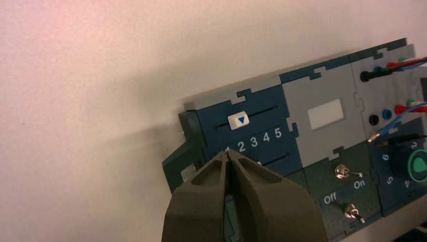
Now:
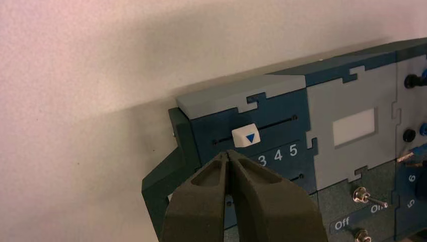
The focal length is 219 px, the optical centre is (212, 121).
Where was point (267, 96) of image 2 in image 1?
[252, 91]
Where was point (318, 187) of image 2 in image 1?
[303, 165]
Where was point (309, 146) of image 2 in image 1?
[290, 129]
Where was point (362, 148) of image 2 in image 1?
[336, 131]
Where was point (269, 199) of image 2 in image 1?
on the gripper
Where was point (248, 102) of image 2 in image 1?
[238, 96]
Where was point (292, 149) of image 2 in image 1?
[277, 132]
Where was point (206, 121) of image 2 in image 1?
[208, 111]
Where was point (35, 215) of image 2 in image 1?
[72, 208]
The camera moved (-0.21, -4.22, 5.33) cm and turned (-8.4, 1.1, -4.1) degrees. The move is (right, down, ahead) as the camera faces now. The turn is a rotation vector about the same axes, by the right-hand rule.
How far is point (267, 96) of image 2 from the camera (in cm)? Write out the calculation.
Same point in image 1: (252, 91)
Lens distortion: small
Without the rotation = (252, 91) rotated by (8.4, -1.1, 4.1) degrees = (252, 60)
Shift in y = 60 - 96 = -36 px
Pixels from centre = 60 - 121 = -61 px
Depth = (focal length * move down - pixels from centre * move ahead) / shift = (219 * (-4.22) - (-61) * 5.33) / (-36) = (-924.18 - (-325.13)) / (-36) = -599.05 / (-36) = 16.6 cm
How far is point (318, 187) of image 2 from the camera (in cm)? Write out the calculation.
Same point in image 1: (303, 165)
Lens distortion: small
Without the rotation = (303, 165) rotated by (8.4, -1.1, 4.1) degrees = (294, 138)
Shift in y = 138 - 187 = -49 px
Pixels from centre = 138 - 121 = 17 px
Depth = (focal length * move down - pixels from centre * move ahead) / shift = (219 * (-4.22) - 17 * 5.33) / (-49) = (-924.18 - 90.61) / (-49) = -1014.79 / (-49) = 20.7 cm
